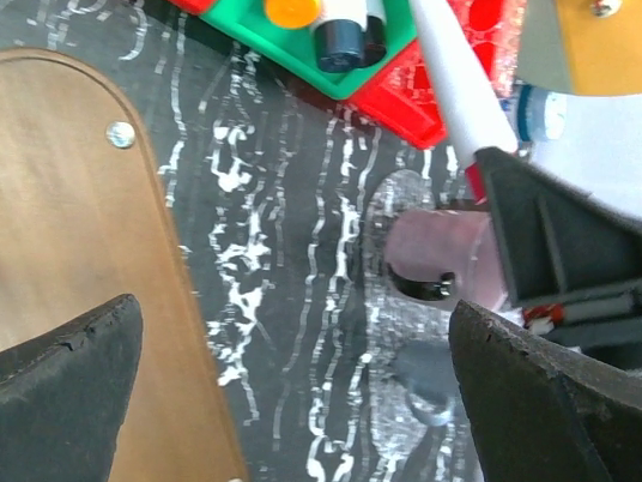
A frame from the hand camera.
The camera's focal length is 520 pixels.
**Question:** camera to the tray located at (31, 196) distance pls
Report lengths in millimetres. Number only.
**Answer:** 208

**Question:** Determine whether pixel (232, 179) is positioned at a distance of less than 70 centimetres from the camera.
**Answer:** yes

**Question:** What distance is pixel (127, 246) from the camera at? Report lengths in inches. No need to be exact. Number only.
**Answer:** 10

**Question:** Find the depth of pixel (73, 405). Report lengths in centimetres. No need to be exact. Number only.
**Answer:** 10

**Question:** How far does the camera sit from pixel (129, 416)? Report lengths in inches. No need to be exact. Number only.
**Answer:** 10

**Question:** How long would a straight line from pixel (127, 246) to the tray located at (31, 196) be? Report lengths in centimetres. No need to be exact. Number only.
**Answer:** 5

